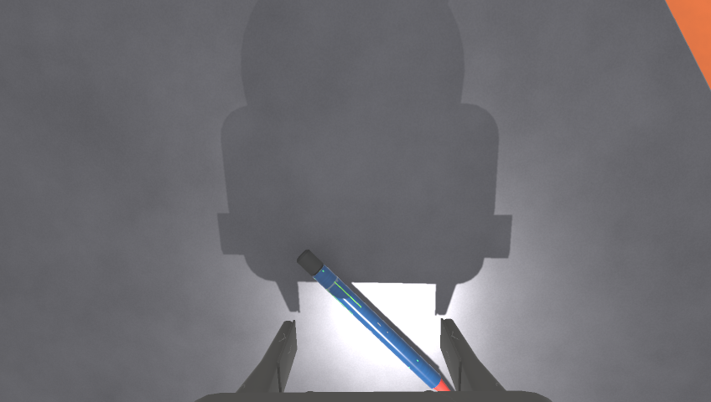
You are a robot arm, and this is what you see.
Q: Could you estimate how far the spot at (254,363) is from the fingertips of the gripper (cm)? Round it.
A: ~7 cm.
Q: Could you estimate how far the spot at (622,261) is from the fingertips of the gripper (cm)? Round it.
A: ~13 cm.
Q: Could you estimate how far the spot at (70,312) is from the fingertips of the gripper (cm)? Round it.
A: ~17 cm.
